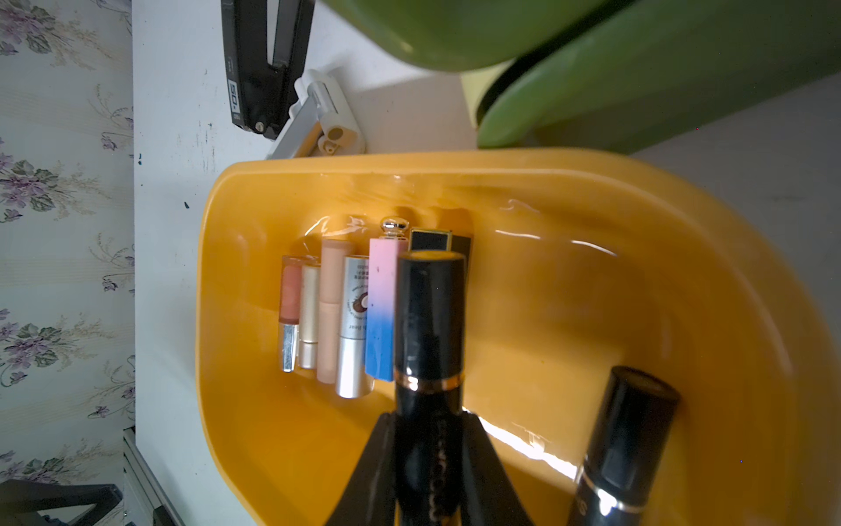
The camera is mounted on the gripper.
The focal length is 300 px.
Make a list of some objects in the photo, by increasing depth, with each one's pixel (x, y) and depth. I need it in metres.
- pink lip gloss tube: [385, 250]; 0.151 m
- cream lipstick tube: [352, 381]; 0.167 m
- beige lip gloss tube: [334, 252]; 0.175 m
- cream lipstick tube: [308, 325]; 0.193 m
- pink lip gloss tube: [291, 265]; 0.202 m
- black stapler: [262, 93]; 0.209 m

